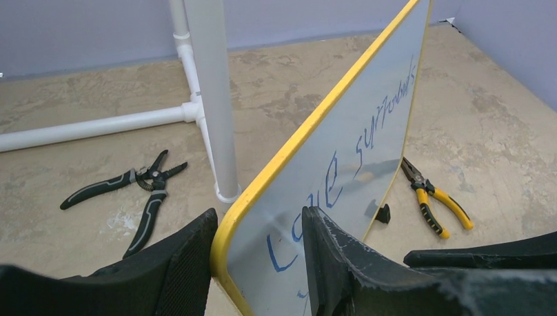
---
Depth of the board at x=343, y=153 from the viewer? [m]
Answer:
0.222
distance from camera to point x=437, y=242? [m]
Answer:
0.432
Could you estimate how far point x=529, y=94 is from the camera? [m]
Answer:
0.676
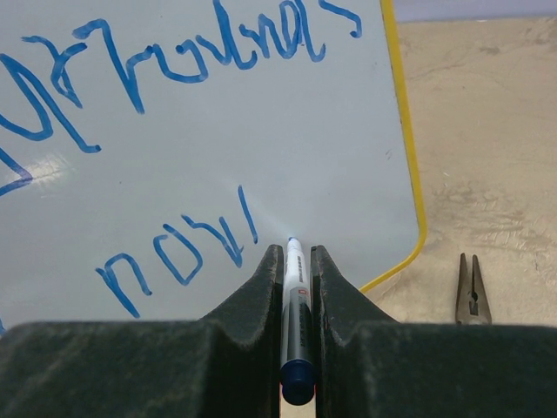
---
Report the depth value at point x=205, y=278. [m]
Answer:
0.213
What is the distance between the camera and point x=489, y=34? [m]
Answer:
0.448
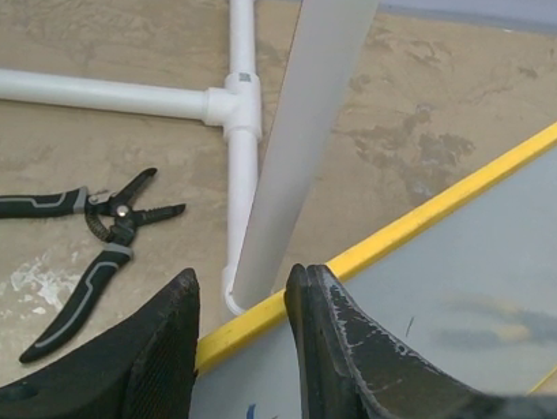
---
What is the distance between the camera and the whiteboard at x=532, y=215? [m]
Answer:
0.229
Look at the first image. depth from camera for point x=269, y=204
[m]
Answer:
0.146
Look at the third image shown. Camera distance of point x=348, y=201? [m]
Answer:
0.515
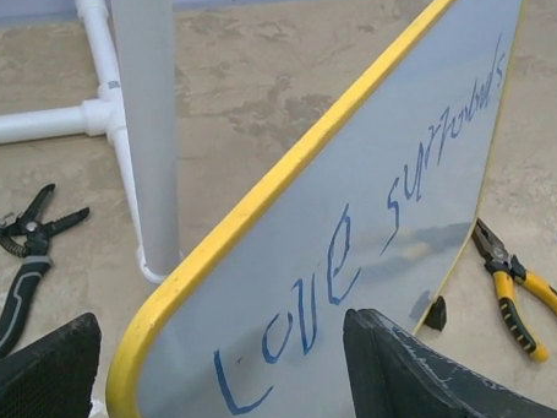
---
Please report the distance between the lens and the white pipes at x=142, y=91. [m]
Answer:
0.243
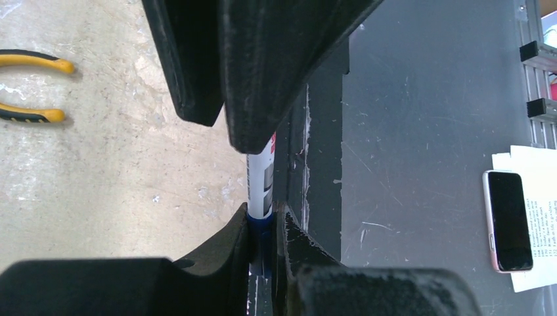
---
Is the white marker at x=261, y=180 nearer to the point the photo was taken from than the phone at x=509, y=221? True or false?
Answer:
true
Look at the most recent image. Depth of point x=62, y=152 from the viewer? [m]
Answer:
0.255
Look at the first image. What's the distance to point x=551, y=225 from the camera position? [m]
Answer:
0.469
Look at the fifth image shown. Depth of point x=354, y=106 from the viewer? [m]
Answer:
0.374
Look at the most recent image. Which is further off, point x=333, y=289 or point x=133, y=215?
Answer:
point x=133, y=215
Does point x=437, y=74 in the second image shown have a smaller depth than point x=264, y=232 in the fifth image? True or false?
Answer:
false
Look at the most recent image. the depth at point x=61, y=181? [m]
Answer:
0.251
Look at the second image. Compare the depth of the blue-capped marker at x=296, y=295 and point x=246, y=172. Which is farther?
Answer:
point x=246, y=172
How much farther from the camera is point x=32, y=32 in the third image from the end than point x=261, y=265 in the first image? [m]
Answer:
0.385
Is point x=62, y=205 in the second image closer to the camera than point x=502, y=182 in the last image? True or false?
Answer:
true
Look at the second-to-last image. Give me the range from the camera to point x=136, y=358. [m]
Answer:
0.117
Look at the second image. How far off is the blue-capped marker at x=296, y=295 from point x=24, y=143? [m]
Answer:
0.124
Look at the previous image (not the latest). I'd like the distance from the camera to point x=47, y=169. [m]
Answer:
0.476
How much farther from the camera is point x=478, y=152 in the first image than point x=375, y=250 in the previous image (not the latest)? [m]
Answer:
0.297
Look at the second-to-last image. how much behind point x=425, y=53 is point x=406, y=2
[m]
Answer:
0.528
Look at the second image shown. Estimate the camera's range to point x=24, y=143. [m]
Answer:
0.154
